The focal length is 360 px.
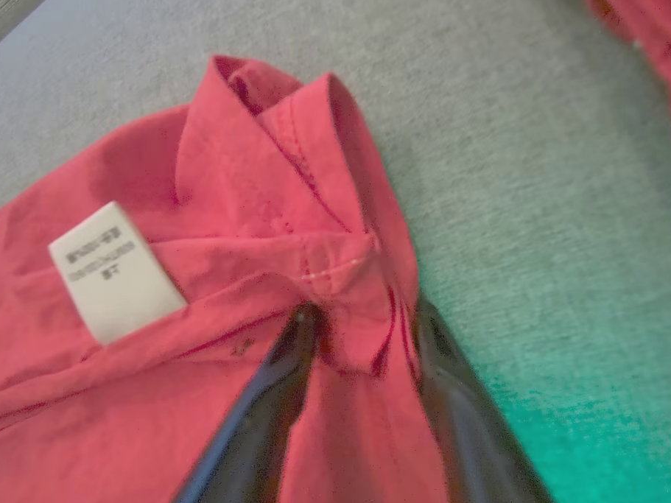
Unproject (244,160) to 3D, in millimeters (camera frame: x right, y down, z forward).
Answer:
(-27, -27, 112)

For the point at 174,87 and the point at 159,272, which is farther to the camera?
the point at 174,87

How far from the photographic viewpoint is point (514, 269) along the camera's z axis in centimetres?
8.8

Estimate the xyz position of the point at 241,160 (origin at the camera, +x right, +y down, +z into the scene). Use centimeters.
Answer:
(-2.8, -2.7, 11.3)

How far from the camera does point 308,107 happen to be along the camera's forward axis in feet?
0.344

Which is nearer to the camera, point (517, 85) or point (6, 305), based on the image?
point (517, 85)

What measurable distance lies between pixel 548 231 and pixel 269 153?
78mm

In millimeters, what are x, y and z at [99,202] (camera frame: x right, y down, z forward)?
(-80, -16, 129)

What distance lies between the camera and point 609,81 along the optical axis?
8.6 cm

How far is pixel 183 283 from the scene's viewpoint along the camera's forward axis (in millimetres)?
111

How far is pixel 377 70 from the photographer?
11.7 centimetres

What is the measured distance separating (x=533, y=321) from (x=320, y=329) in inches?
2.22

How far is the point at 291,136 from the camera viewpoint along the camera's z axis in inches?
4.23

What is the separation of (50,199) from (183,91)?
0.063m

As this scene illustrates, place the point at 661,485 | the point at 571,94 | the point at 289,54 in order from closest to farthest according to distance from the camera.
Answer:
1. the point at 661,485
2. the point at 571,94
3. the point at 289,54

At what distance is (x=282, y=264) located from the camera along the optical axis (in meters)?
0.101

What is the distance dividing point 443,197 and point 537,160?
0.025 m

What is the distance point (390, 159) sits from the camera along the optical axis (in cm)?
10.9

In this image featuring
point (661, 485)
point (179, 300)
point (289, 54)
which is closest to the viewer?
point (661, 485)

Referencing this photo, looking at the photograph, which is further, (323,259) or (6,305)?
(6,305)

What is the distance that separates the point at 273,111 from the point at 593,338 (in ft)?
0.339

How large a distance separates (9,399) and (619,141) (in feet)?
0.685

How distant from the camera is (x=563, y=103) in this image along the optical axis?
0.090 metres
